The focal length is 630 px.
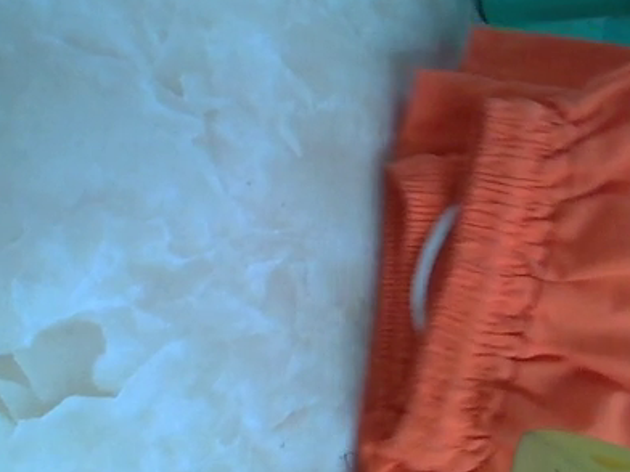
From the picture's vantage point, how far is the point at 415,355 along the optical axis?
0.29 metres

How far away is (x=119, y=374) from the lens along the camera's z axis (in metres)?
0.20

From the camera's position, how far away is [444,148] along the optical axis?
12.88 inches

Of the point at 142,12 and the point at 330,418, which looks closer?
the point at 142,12

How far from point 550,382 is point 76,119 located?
9.00 inches

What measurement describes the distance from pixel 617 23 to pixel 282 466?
0.32 metres

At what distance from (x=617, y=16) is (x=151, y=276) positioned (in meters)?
0.32

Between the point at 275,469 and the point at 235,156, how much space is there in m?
0.13

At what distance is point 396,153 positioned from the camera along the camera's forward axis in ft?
1.13

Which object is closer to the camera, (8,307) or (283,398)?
(8,307)

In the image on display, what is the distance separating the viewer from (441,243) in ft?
0.98

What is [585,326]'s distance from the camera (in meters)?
0.30

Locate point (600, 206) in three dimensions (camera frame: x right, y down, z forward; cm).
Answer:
(12.6, -1.3, 30.0)

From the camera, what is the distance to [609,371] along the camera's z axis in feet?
0.97

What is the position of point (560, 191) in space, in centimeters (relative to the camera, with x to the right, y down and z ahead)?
(10.9, -2.0, 29.8)

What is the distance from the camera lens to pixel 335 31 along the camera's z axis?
1.027 ft

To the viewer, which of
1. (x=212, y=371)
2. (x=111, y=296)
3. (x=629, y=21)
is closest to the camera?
(x=111, y=296)

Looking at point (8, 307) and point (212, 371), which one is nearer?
point (8, 307)

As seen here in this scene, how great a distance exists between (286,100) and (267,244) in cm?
6.6

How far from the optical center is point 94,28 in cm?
20.3

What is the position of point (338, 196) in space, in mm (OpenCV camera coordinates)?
(10, -19, 303)

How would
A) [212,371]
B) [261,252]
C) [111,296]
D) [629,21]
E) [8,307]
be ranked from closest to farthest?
[8,307]
[111,296]
[212,371]
[261,252]
[629,21]

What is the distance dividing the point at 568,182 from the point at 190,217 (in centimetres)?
17.4
